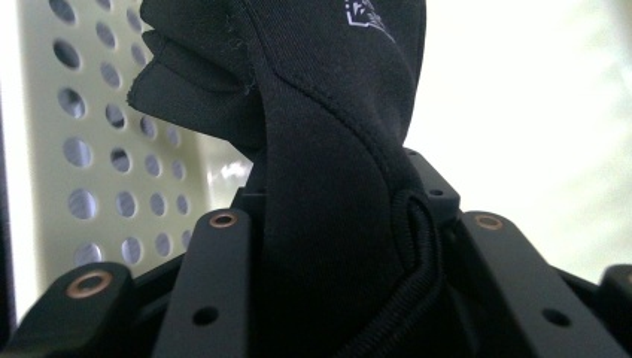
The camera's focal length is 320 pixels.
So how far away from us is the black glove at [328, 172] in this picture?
3.0 inches
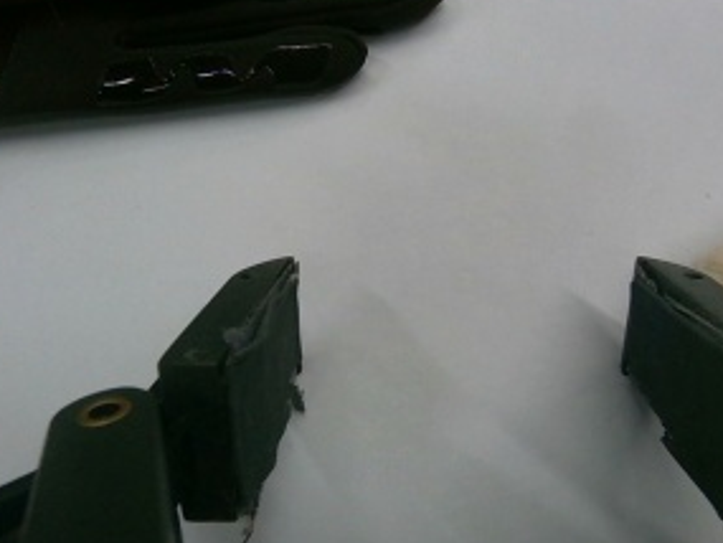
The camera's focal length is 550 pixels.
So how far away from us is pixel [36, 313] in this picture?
4.8 inches
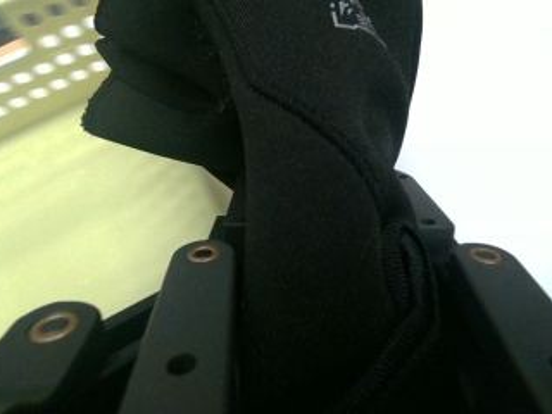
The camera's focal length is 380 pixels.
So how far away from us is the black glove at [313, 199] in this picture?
2.9 inches
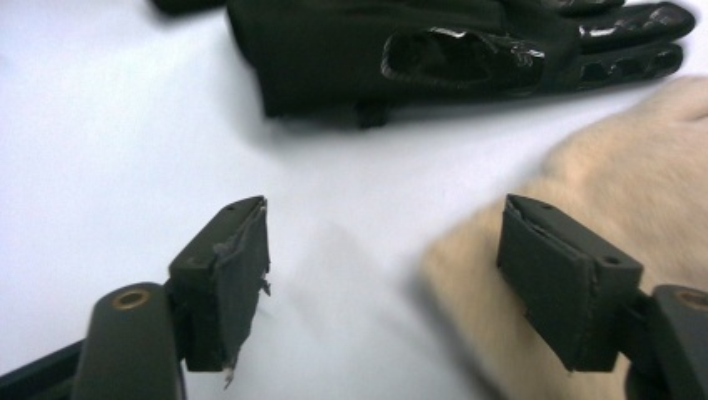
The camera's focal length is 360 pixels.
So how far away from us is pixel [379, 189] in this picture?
5.5 inches
